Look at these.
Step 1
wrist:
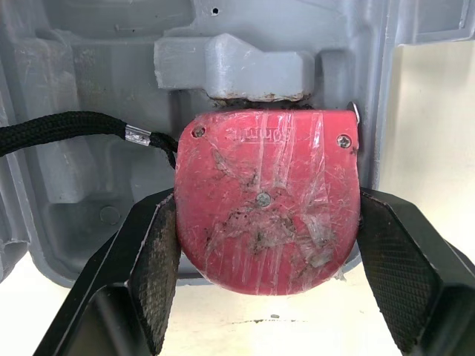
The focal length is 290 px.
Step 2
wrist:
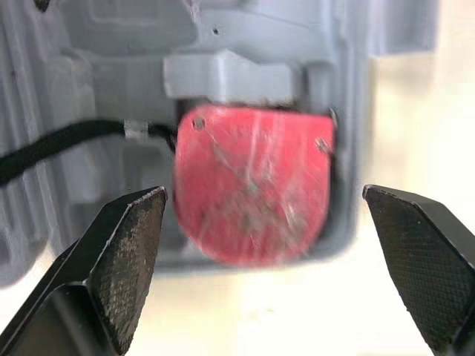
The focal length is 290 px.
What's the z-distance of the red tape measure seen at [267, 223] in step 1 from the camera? 8.3 cm
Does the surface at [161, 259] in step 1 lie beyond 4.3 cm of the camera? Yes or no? Yes
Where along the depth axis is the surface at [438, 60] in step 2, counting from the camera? 12.1 cm
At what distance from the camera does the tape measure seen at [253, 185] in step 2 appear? 9.9 cm
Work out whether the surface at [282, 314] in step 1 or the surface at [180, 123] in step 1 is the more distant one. The surface at [282, 314] in step 1
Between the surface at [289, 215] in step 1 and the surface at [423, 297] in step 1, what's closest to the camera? The surface at [423, 297] in step 1
